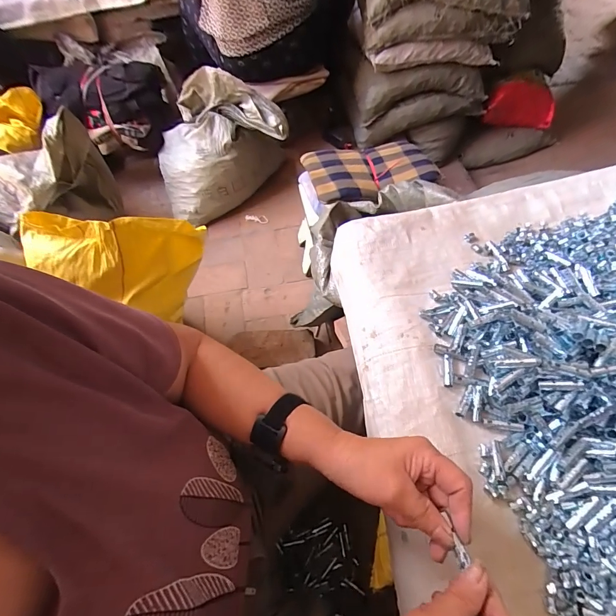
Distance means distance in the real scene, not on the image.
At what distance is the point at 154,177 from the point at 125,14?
17.32 inches

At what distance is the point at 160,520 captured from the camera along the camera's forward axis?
0.272 m

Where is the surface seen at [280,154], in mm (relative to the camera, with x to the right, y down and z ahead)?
(-97, -545, 1287)

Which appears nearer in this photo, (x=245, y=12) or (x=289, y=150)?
(x=245, y=12)

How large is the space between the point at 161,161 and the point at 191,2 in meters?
0.407

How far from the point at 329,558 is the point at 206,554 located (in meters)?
0.456

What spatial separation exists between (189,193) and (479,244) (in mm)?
866

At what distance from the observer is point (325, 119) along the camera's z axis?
4.799 feet

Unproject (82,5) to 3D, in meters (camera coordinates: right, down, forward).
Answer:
(-0.622, -0.833, 0.996)

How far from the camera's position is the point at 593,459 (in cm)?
37.6

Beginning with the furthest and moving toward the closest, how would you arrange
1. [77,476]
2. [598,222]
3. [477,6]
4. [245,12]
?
[477,6] → [245,12] → [598,222] → [77,476]

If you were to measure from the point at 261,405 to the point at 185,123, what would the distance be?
0.968 m

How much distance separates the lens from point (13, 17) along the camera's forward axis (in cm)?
100.7

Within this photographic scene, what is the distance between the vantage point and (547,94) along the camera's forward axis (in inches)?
54.41

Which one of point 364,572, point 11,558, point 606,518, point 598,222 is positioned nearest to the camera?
point 11,558

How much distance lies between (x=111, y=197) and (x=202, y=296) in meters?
0.398

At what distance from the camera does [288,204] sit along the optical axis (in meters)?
1.228

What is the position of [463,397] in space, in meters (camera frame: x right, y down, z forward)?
(0.188, 0.107, 0.436)

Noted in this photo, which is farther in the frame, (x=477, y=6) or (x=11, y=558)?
(x=477, y=6)

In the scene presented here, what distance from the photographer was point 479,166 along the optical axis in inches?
63.16

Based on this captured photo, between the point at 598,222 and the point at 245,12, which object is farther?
the point at 245,12

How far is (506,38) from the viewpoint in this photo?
122.0cm

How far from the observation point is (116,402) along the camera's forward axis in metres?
0.272
